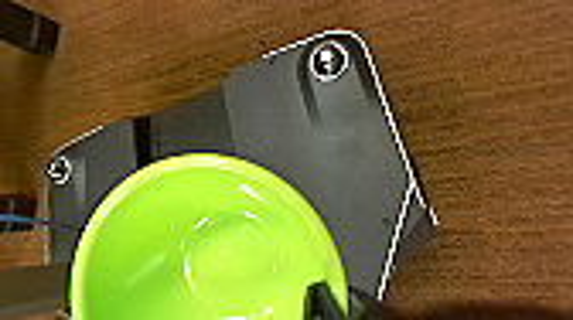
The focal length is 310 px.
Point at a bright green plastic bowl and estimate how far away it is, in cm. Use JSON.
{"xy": [206, 246], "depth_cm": 16.9}
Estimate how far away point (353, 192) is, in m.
0.392
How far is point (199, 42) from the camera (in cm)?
80.3
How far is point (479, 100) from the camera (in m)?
0.586
